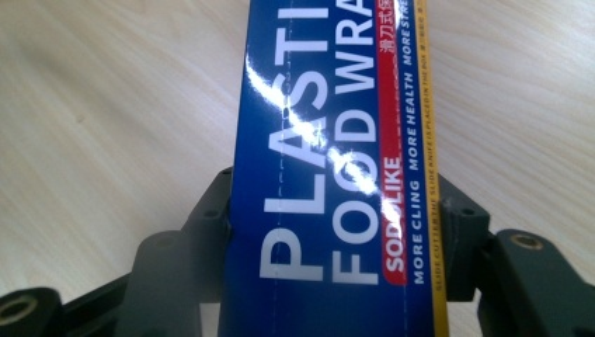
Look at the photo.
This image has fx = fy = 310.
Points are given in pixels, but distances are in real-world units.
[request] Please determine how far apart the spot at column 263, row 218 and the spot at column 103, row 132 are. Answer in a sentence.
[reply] The direct distance between the spot at column 263, row 218 and the spot at column 103, row 132 works out to 18.1 centimeters.
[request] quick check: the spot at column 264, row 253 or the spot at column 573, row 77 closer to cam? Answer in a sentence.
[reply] The nearer to the camera, of the spot at column 264, row 253 and the spot at column 573, row 77, is the spot at column 264, row 253.
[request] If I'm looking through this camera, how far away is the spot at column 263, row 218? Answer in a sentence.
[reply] Along the camera's viewing axis, the spot at column 263, row 218 is 7.2 centimeters out.
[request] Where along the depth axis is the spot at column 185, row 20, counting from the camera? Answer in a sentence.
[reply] In camera coordinates, the spot at column 185, row 20 has a depth of 22.4 centimeters.
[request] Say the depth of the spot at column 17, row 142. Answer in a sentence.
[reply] Measured from the camera, the spot at column 17, row 142 is 20.5 centimeters away.
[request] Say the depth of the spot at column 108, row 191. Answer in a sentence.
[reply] The spot at column 108, row 191 sits 18.9 centimeters from the camera.
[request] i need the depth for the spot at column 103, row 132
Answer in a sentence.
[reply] The estimated depth of the spot at column 103, row 132 from the camera is 20.2 centimeters.
